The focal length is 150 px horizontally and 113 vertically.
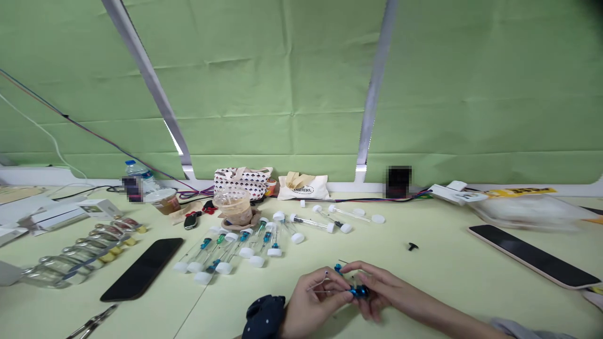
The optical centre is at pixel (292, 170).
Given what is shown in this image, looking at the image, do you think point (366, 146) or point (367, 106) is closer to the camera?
point (367, 106)

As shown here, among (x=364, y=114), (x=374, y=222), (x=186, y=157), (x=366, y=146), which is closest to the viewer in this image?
(x=374, y=222)

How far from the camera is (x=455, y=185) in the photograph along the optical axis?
1.660 ft

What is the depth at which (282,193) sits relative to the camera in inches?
24.02

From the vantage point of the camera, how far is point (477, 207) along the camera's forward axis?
0.47 m

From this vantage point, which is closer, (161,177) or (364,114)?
(364,114)

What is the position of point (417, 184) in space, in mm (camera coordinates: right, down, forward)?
(463, 70, 555)

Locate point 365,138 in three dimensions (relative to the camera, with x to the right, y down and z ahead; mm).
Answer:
(277, -162, 569)

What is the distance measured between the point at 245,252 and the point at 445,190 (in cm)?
67.5

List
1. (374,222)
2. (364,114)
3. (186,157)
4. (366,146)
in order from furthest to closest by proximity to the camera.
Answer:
(186,157) > (366,146) > (364,114) > (374,222)

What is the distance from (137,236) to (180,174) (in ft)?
1.13

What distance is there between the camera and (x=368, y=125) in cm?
53.8

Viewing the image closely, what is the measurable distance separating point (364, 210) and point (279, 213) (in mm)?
294

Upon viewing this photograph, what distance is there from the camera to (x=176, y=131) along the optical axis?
65.8 cm

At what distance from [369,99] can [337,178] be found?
0.37 metres

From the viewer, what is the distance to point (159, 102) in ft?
1.92

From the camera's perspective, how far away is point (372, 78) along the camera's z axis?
17.59 inches

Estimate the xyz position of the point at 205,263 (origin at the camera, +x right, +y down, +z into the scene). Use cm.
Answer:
(-21.0, 29.8, 35.9)

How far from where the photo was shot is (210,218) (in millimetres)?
546

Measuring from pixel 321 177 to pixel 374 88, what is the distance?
16.71 inches

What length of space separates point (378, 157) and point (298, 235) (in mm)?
444

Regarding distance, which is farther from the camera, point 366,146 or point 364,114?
point 366,146

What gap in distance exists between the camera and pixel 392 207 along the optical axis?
52.4cm
